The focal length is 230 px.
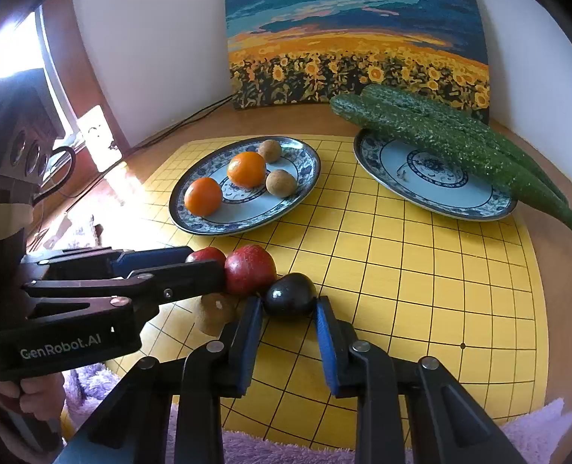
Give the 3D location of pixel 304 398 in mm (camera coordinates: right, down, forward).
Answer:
(9, 85, 96)

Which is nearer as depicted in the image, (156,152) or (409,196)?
(409,196)

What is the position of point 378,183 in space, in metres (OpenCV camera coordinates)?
(0.081, -0.043, 0.190)

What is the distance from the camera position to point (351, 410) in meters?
0.09

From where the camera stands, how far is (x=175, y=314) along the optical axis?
0.14m

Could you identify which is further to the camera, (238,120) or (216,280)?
(238,120)

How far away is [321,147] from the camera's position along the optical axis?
245mm

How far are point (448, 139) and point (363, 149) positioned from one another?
84 mm

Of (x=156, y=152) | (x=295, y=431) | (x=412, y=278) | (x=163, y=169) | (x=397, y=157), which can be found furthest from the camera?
(x=156, y=152)

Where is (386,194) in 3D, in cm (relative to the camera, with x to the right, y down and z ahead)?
(8.4, -3.3, 18.0)

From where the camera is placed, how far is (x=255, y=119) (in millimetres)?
354

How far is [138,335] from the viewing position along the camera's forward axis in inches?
2.48

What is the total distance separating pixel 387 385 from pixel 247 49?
0.50m

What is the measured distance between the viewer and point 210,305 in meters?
0.12

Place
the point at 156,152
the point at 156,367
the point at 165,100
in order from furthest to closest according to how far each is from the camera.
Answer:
1. the point at 165,100
2. the point at 156,152
3. the point at 156,367

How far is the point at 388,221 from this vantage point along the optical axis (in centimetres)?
16.1

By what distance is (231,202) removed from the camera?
0.661ft

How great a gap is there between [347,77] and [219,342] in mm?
409

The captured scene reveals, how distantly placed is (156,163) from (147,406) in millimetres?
375

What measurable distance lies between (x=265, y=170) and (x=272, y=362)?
0.499 ft

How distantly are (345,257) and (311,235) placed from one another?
0.100 feet

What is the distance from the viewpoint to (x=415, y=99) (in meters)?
0.19

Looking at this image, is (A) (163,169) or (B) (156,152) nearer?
(A) (163,169)
